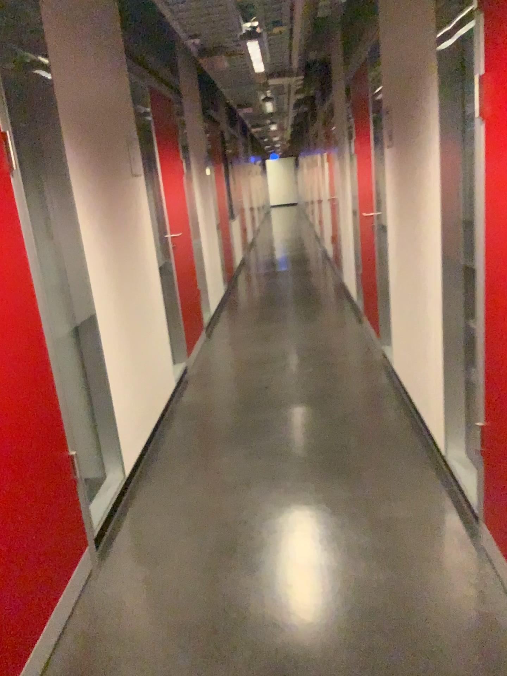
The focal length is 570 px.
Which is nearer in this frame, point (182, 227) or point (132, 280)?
point (132, 280)

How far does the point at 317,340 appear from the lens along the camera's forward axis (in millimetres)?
4801

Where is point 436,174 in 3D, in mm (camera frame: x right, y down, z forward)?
(747, -637, 2305)

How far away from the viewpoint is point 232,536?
7.56 feet

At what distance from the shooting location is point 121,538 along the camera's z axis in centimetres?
237

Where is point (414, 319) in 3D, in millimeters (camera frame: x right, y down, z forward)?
(845, -58, 2949)

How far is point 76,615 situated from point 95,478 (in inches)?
28.9

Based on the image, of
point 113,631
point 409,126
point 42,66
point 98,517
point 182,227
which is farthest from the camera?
point 182,227

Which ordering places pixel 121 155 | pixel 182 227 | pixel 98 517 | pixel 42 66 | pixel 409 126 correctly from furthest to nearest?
pixel 182 227
pixel 121 155
pixel 409 126
pixel 98 517
pixel 42 66

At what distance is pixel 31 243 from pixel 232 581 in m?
1.42

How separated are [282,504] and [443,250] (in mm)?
1288

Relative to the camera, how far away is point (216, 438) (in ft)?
10.6

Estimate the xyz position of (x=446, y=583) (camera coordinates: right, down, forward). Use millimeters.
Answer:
(661, 862, 1928)

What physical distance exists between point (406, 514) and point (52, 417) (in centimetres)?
145

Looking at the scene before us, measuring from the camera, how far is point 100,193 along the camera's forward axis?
2709mm

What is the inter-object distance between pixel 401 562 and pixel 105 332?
62.3 inches

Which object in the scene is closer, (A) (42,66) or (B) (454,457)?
(A) (42,66)

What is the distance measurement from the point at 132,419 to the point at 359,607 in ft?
5.03

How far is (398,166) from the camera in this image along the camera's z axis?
300 centimetres

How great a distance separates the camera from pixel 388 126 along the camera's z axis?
10.4 ft

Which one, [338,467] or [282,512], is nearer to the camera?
[282,512]

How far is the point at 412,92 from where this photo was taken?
257cm

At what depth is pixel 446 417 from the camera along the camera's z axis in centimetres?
254
